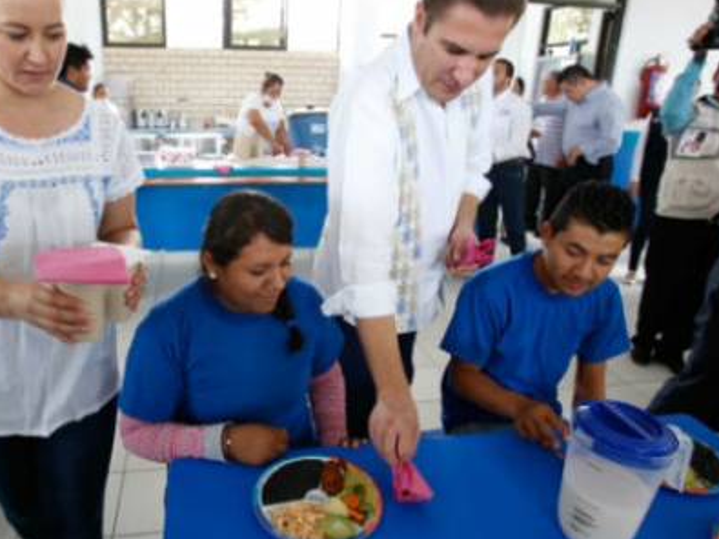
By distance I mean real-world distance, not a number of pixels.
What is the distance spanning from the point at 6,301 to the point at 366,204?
0.67 meters

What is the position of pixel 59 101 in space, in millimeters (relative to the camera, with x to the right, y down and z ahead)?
(-574, -322, 953)

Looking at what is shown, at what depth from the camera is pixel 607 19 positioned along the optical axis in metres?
6.38

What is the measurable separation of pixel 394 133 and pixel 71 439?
0.93 m

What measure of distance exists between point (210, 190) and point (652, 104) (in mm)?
5058

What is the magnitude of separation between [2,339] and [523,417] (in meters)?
1.03

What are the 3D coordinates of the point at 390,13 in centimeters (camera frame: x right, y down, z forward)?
(46, -411, 870)

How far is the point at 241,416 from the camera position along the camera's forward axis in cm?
114

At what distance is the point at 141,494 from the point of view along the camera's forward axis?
1992 mm

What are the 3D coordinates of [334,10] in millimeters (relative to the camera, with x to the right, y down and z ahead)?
(-426, -4059, 8352)

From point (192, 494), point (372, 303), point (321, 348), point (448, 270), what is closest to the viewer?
point (192, 494)

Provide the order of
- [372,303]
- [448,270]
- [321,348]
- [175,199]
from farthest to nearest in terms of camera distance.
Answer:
[175,199], [448,270], [321,348], [372,303]

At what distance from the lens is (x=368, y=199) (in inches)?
43.0

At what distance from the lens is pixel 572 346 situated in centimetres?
146

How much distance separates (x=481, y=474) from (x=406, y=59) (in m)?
0.83

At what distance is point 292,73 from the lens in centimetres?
829

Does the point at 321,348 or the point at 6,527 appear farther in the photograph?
the point at 6,527

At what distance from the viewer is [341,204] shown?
3.81 ft

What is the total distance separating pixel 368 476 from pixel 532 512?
0.27 m

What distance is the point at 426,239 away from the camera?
4.46 feet

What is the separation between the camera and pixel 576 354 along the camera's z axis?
1.49 metres

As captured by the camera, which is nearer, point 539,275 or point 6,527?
point 539,275

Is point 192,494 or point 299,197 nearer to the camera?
point 192,494
